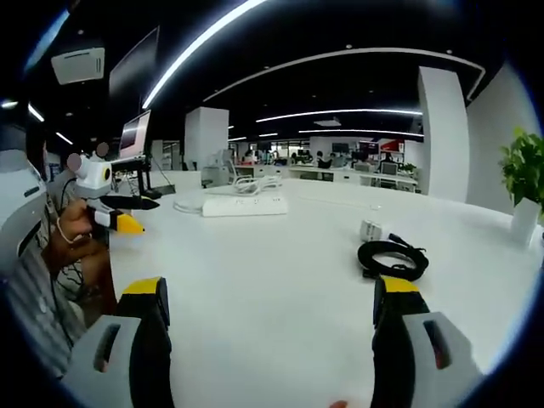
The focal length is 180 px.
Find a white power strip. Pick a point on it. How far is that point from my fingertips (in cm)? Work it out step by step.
Where the fingertips would meet: at (286, 276), depth ≈ 12.8 cm
White power strip: at (263, 204), depth ≈ 42.4 cm
Ahead = object depth - fingertip depth = 42.4 - 12.8 = 29.6 cm
Right of the fingertips ≈ -2.8 cm
Down from the fingertips ≈ -5.3 cm
Straight-line distance = sqrt(ahead^2 + right^2 + down^2) = sqrt(29.6^2 + (-2.8)^2 + (-5.3)^2) = 30.2 cm
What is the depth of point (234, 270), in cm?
20.3
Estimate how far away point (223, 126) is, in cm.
445.4
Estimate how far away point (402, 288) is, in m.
0.071
